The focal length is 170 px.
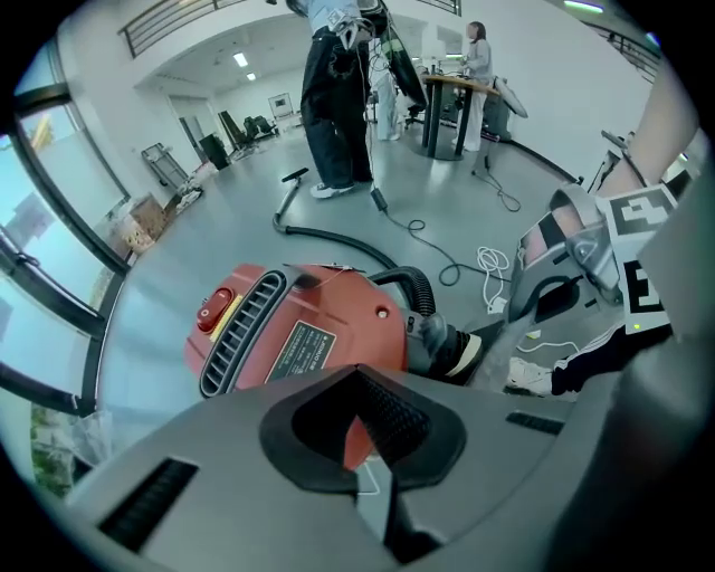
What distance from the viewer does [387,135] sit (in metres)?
1.66

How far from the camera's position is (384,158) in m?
1.36

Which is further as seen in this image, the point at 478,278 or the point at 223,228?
the point at 223,228

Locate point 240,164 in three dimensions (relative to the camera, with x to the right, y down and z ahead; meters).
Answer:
(-1.894, -1.969, 2.126)

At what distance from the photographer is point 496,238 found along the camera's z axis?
0.75 m

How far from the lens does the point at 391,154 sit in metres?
1.41

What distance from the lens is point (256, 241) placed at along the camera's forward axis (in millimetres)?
881

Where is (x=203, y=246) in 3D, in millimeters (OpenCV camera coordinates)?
(-1095, -276, 967)

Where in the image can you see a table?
(458,84)

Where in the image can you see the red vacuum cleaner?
(301, 330)

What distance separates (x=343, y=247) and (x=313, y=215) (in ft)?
1.19

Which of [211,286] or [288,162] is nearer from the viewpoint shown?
[211,286]

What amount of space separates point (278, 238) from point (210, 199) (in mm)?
1629

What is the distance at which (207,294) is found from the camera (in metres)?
0.72

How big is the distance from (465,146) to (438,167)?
2.969 feet

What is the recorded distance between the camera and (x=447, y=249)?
0.73m

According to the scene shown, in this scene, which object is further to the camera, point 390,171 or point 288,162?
point 288,162

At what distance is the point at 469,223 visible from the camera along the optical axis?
815 millimetres

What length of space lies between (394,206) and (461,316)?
27.73 inches
